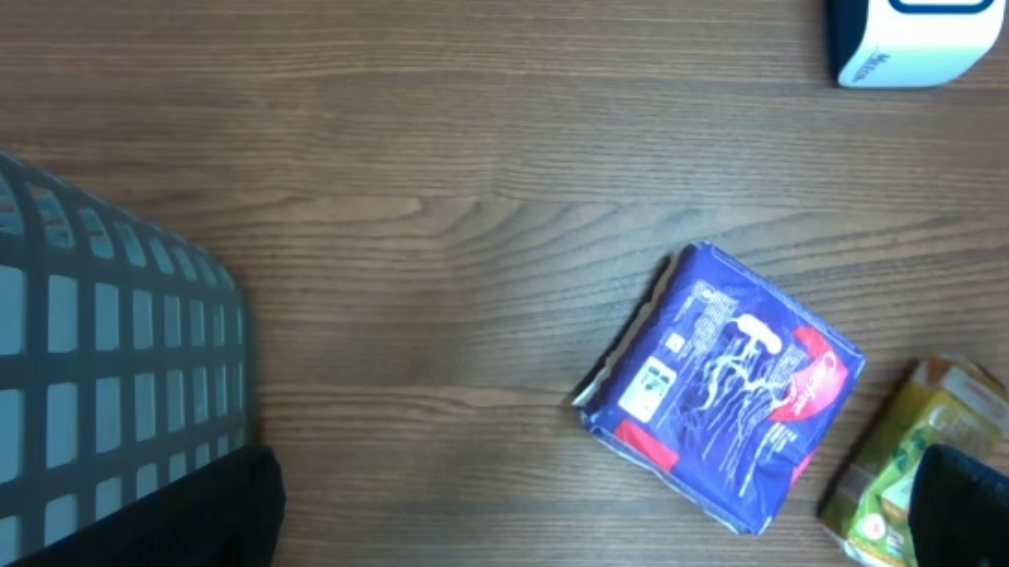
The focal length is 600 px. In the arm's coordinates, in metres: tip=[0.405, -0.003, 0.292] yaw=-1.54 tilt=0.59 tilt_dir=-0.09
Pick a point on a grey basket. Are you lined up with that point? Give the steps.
Grey basket: pixel (122, 316)
Spot straight below the gripper: (548, 378)
Error right in the picture ≈ -0.168 m
Error up in the picture ≈ 0.031 m
Picture right, in the arm's axes = (cos(yaw), sin(yaw)) = (cos(-1.54), sin(-1.54)) = (0.031, -1.000)
Picture up, in the arm's axes = (-sin(yaw), cos(yaw)) = (1.000, 0.031)
Move = error right * picture right + error up * picture up = -0.168 * (0.031, -1.000) + 0.031 * (1.000, 0.031) = (0.026, 0.169) m
New position = tip + move = (0.405, -0.003) + (0.026, 0.169) = (0.431, 0.166) m
Length of the move = sqrt(0.026^2 + 0.169^2) = 0.171 m
Lined up (within 0.02 m)? 0.171 >= 0.02, so no
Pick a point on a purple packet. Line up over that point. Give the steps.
Purple packet: pixel (714, 396)
Spot straight below the gripper: (548, 378)
Error right in the picture ≈ 0.092 m
Error up in the picture ≈ -0.006 m
Picture right, in the arm's axes = (cos(yaw), sin(yaw)) = (cos(-1.54), sin(-1.54)) = (0.031, -1.000)
Picture up, in the arm's axes = (-sin(yaw), cos(yaw)) = (1.000, 0.031)
Move = error right * picture right + error up * picture up = 0.092 * (0.031, -1.000) + (-0.006) * (1.000, 0.031) = (-0.003, -0.092) m
New position = tip + move = (0.405, -0.003) + (-0.003, -0.092) = (0.402, -0.095) m
Length of the move = sqrt((-0.003)^2 + (-0.092)^2) = 0.092 m
Lined up to begin with (within 0.02 m)? 0.092 >= 0.02, so no
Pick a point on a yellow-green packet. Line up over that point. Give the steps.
Yellow-green packet: pixel (956, 409)
Spot straight below the gripper: (548, 378)
Error right in the picture ≈ 0.246 m
Error up in the picture ≈ -0.016 m
Picture right, in the arm's axes = (cos(yaw), sin(yaw)) = (cos(-1.54), sin(-1.54)) = (0.031, -1.000)
Picture up, in the arm's axes = (-sin(yaw), cos(yaw)) = (1.000, 0.031)
Move = error right * picture right + error up * picture up = 0.246 * (0.031, -1.000) + (-0.016) * (1.000, 0.031) = (-0.008, -0.246) m
New position = tip + move = (0.405, -0.003) + (-0.008, -0.246) = (0.397, -0.249) m
Length of the move = sqrt((-0.008)^2 + (-0.246)^2) = 0.246 m
Lined up to begin with (within 0.02 m)? 0.246 >= 0.02, so no
